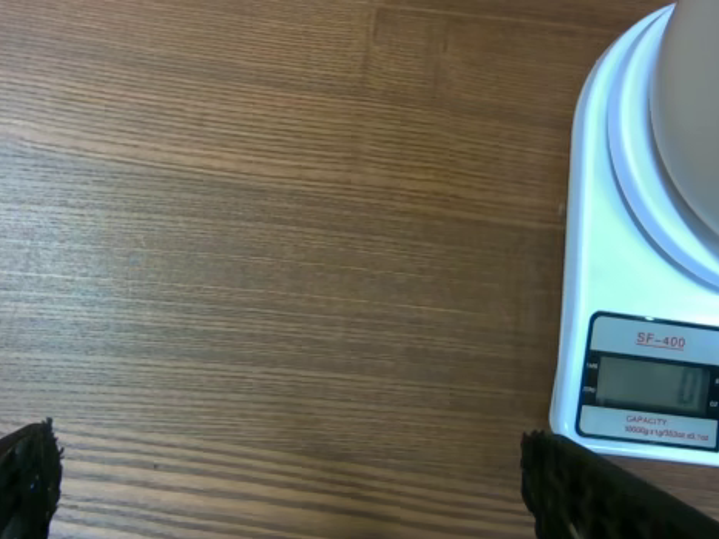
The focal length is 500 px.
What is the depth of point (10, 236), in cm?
22.3
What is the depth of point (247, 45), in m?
0.242
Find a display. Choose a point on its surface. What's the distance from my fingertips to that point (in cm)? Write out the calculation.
Where the fingertips would meet: at (298, 455), depth ≈ 9.5 cm
Display: at (645, 385), depth ≈ 21.7 cm
Ahead = object depth - fingertip depth = 21.7 - 9.5 = 12.2 cm
Right of the fingertips ≈ 15.1 cm
Down from the fingertips ≈ 1.3 cm
Total distance = sqrt(ahead^2 + right^2 + down^2) = sqrt(12.2^2 + 15.1^2 + 1.3^2) = 19.5 cm
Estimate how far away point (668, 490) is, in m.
0.231
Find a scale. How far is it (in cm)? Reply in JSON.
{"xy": [676, 374], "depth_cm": 21.7}
